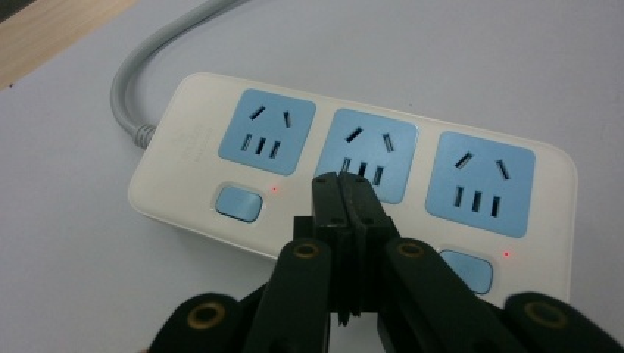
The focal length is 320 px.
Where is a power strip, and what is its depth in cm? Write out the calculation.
Position in the image: (476, 187)
Edges: (151, 145), (572, 235)
Size in pixels = √((572 − 151)² + (235 − 145)²) = 431 px
Actual size ≈ 16.4 cm
Distance = focal length × actual size / size in pixels = 320 × 16.4 / 431 = 12.2 cm
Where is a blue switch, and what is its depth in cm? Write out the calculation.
Position in the image: (239, 202)
Edges: (234, 216), (243, 190)
Size in pixels = √((243 − 234)² + (216 − 190)²) = 28 px
Actual size ≈ 1.1 cm
Distance = focal length × actual size / size in pixels = 320 × 1.1 / 28 = 12.6 cm
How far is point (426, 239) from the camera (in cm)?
11.1
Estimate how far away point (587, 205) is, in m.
0.137
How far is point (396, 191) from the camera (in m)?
0.118
